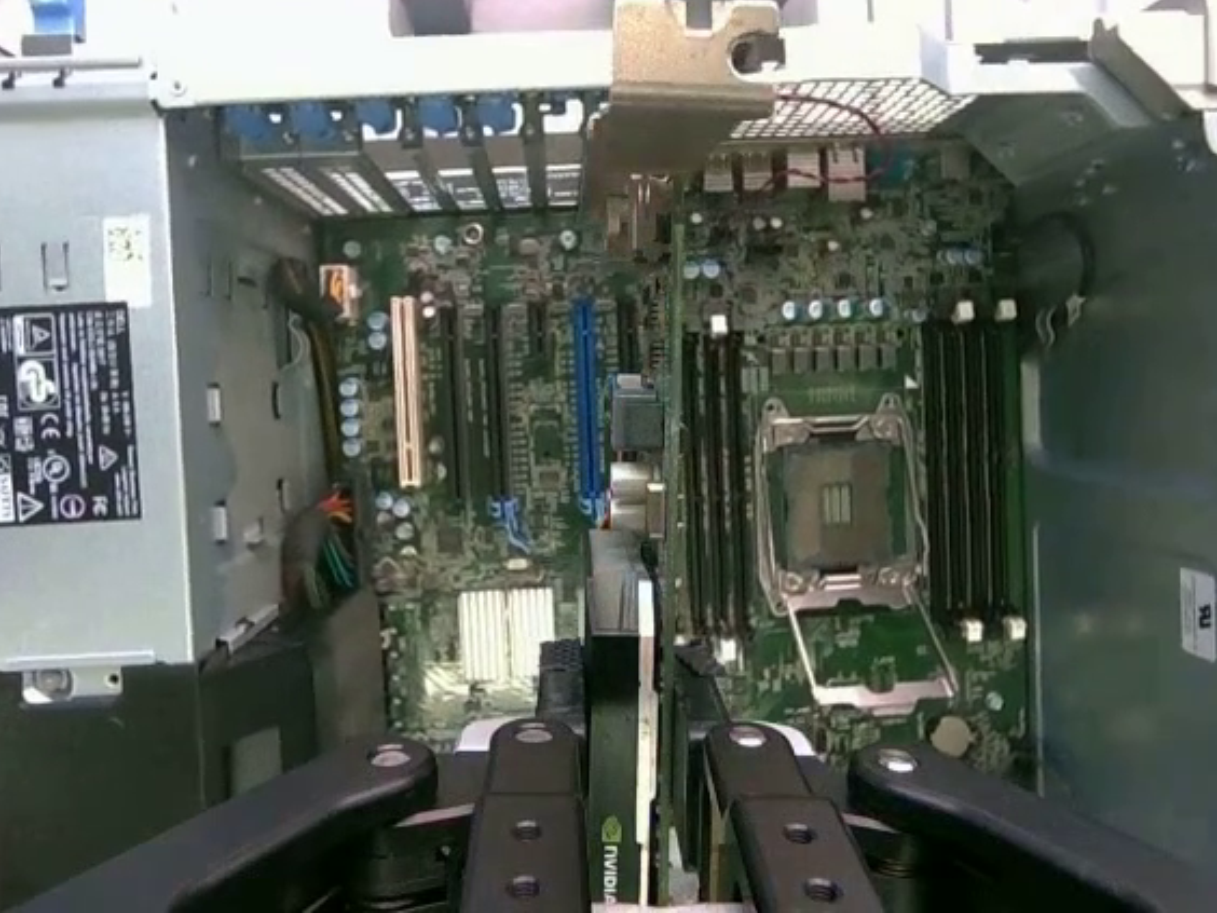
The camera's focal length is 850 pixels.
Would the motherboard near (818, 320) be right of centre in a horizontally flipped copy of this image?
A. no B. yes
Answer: A
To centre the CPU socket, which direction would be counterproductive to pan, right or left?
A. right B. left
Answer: B
